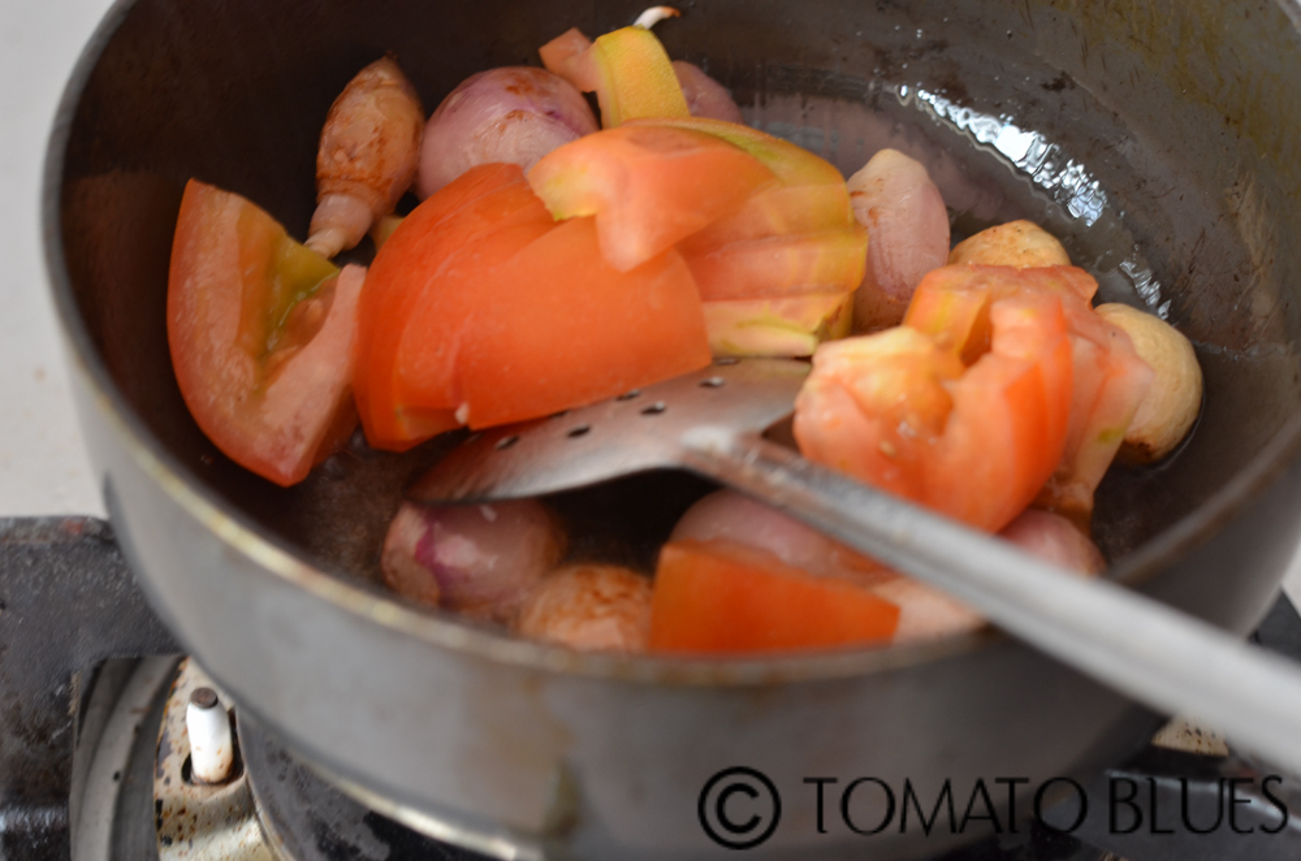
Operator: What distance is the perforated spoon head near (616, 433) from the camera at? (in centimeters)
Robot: 24.0 cm.
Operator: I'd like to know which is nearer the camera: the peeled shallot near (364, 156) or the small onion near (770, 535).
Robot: The small onion.
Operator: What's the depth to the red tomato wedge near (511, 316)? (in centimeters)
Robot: 24.6 cm.
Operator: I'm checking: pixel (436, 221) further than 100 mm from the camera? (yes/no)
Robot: Yes.
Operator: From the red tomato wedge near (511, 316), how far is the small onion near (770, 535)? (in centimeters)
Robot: 5.2 cm.
